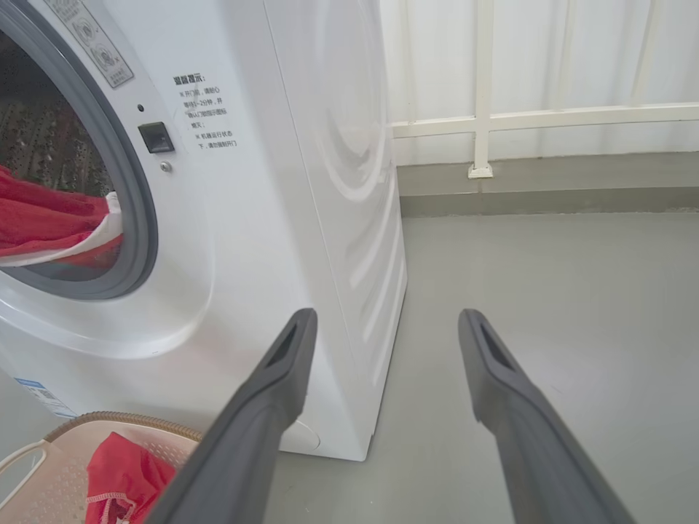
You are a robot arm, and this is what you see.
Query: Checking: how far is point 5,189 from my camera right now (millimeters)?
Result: The depth is 344mm.
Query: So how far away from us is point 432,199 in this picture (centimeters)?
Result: That's 109.2cm.
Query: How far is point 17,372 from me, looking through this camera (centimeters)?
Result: The depth is 58.1cm.
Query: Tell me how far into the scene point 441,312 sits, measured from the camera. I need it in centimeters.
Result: Looks like 75.6cm.
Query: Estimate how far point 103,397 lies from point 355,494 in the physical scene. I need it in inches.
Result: Best guess: 16.2in.
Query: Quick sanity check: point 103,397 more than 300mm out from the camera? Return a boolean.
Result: true
